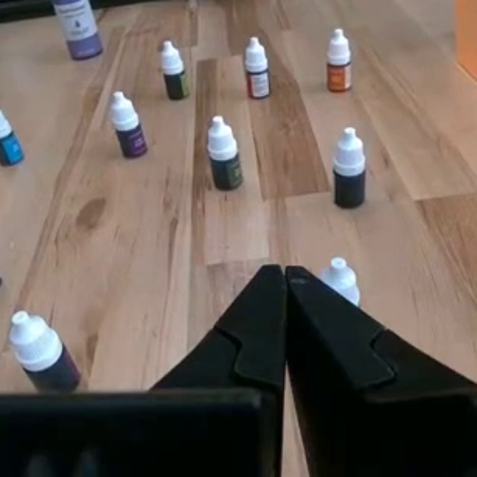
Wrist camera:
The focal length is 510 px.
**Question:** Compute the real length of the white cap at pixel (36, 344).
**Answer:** around 1.0 inches

